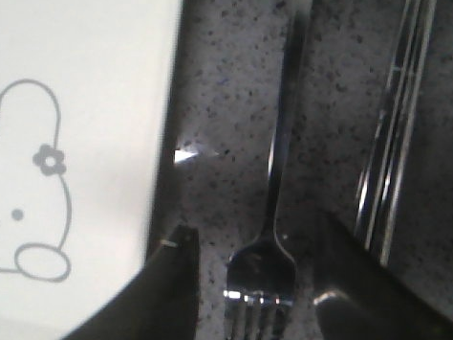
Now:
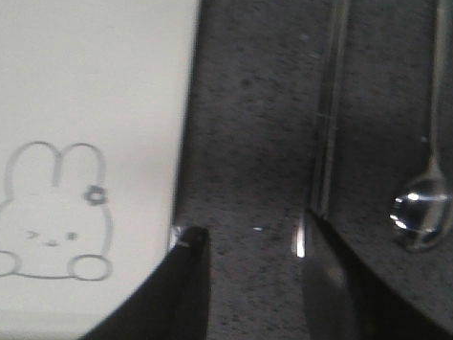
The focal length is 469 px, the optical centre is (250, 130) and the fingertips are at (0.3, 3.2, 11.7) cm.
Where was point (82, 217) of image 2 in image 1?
[31, 190]
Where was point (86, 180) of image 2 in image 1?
[37, 137]
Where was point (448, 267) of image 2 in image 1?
out of view
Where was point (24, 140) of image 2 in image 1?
out of view
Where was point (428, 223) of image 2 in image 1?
out of view
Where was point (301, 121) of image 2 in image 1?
[364, 75]
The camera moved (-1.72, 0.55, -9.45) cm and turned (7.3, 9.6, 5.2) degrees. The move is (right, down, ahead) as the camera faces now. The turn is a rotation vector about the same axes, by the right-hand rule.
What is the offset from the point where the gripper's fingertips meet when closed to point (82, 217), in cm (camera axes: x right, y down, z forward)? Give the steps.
Same point in image 1: (31, 190)
Lens distortion: small
Without the rotation = (31, 190) rotated by (-7.3, -9.6, -5.2) degrees = (-72, 288)
Shift in x = -72 - 82 = -154 px
Pixels from centre = -72 - 250 = -322 px
Depth = (focal length × move right - pixels from centre × move ahead) / shift = (469 × (-1.72) - (-322) × (-9.45)) / (-154) = (-806.68 - 3042.9) / (-154) = -3849.58 / (-154) = 25.0 cm
Right of the camera = (x - centre x) × depth / focal length = (82 - 250) × 25.0 / 469 = -9.0 cm
Down from the camera = (y - centre y) × depth / focal length = (217 - 130) × 25.0 / 469 = 4.6 cm
From the fingertips = (right, down, depth) - fingertips = (-9.0, 4.6, 25.0) - (0.3, 3.2, 11.7) = (-9.3, 1.4, 13.3) cm
Is that point where the fingertips would close? no
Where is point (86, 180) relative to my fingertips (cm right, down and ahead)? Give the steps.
Same point in image 1: (37, 137)
Lens distortion: small
Without the rotation = (37, 137) rotated by (-7.3, -9.6, -5.2) degrees = (-66, 226)
Shift in x = -66 - 86 = -152 px
Pixels from centre = -66 - 250 = -316 px
Depth = (focal length × move right - pixels from centre × move ahead) / shift = (469 × (-1.72) - (-316) × (-9.45)) / (-152) = (-806.68 - 2986.2) / (-152) = -3792.88 / (-152) = 25.0 cm
Right of the camera = (x - centre x) × depth / focal length = (86 - 250) × 25.0 / 469 = -8.7 cm
Down from the camera = (y - centre y) × depth / focal length = (180 - 130) × 25.0 / 469 = 2.7 cm
From the fingertips = (right, down, depth) - fingertips = (-8.7, 2.7, 25.0) - (0.3, 3.2, 11.7) = (-9.0, -0.5, 13.3) cm
Is that point where the fingertips would close? no
